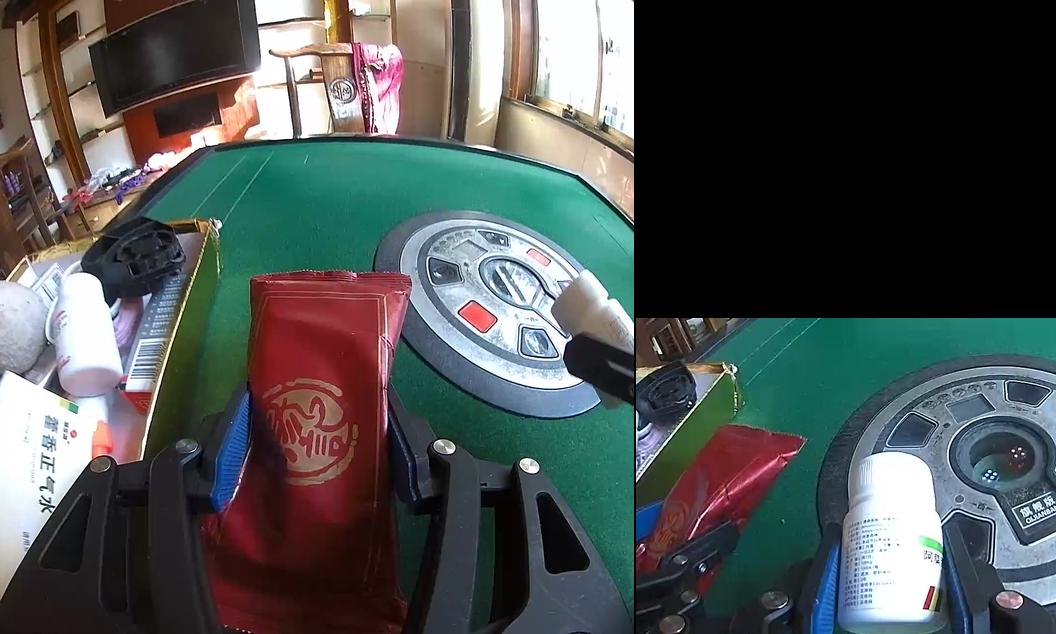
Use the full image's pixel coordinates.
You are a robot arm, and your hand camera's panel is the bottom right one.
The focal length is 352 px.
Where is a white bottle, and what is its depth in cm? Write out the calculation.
Location: (893, 540)
Endpoints: (842, 544), (943, 544)
Size in pixels = 943 - 842 = 101 px
Real size ~ 3.1 cm
Distance from the camera = focal length * real size / size in pixels = 352 * 3.1 / 101 = 10.8 cm
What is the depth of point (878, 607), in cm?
8.8
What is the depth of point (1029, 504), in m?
0.18
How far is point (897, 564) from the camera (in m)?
0.10
